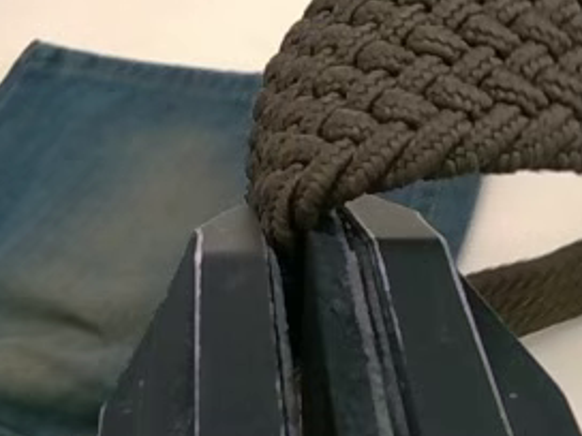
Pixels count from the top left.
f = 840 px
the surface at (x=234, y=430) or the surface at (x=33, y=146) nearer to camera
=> the surface at (x=234, y=430)
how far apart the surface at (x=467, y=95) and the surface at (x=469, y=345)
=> roughly 2.3 cm
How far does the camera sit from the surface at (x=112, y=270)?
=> roughly 35.3 cm
